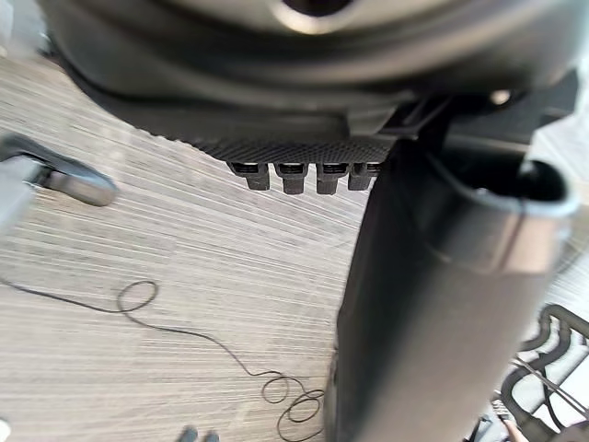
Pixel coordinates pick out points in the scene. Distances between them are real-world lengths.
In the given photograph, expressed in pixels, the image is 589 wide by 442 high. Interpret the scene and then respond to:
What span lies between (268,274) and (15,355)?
2.118ft

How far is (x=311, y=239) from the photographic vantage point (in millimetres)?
871

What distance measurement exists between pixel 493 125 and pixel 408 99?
14mm

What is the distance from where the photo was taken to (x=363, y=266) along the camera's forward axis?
0.208 feet

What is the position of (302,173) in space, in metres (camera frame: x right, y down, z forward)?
(-0.002, -0.027, 0.120)

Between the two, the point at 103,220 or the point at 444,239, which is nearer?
the point at 444,239

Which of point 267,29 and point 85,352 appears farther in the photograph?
point 85,352

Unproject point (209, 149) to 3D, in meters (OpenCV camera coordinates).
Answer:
(-0.028, -0.024, 0.078)

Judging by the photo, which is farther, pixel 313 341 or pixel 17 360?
pixel 313 341

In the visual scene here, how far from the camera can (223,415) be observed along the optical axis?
40.61 inches

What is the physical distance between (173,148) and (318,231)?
0.463 meters

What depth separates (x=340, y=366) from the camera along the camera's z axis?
0.075 metres

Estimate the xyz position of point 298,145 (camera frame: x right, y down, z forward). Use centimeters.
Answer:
(-0.2, -2.3, 7.0)

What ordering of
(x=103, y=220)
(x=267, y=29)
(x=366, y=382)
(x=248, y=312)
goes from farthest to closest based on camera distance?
(x=248, y=312), (x=103, y=220), (x=366, y=382), (x=267, y=29)

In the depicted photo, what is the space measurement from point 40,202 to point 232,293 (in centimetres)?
48.3

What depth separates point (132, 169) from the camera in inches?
22.96

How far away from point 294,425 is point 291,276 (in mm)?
817

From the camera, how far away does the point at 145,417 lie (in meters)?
0.887

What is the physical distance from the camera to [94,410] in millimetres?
796

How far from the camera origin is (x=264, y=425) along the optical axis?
1.162 metres

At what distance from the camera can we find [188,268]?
732mm

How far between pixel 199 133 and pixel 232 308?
2.804 feet

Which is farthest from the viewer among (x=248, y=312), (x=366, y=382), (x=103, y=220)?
(x=248, y=312)
